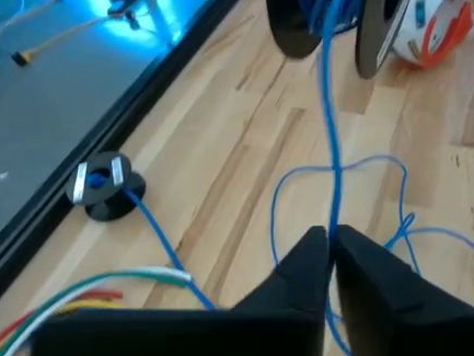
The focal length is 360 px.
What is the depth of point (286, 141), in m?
0.398
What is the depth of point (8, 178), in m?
1.642
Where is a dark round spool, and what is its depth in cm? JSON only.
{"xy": [106, 203], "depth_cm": 36.1}
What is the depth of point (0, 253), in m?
0.332
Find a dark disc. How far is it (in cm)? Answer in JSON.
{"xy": [296, 43], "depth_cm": 13.1}
